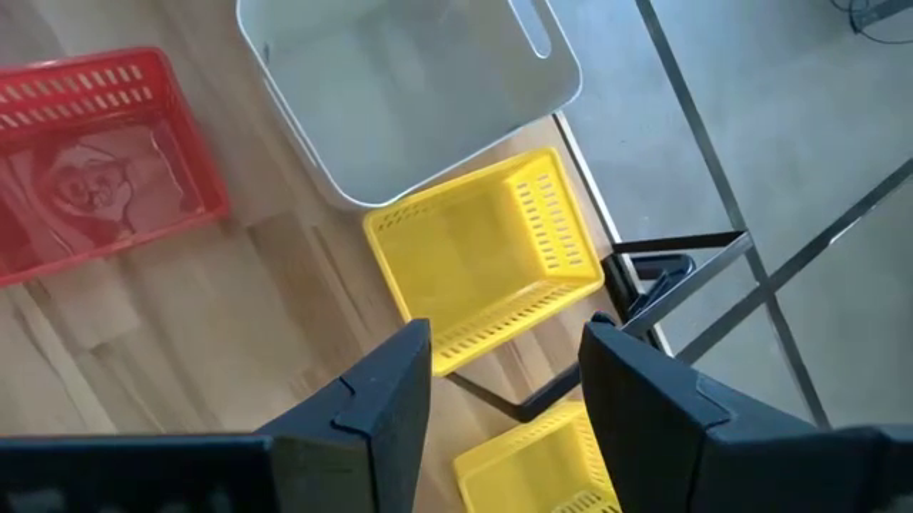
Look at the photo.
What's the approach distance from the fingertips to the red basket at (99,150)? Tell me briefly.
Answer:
Approximately 22.5 centimeters.
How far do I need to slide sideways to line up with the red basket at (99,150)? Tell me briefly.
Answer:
Close to 26.1 centimeters to the left.
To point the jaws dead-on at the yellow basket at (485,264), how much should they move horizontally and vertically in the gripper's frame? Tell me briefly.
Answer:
It's 0.9 centimeters to the right and 9.3 centimeters down.
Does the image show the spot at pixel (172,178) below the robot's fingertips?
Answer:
No.
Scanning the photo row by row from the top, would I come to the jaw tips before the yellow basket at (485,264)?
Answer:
No.
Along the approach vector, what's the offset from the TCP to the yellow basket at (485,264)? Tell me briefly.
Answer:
28.5 centimeters in the pointing direction.
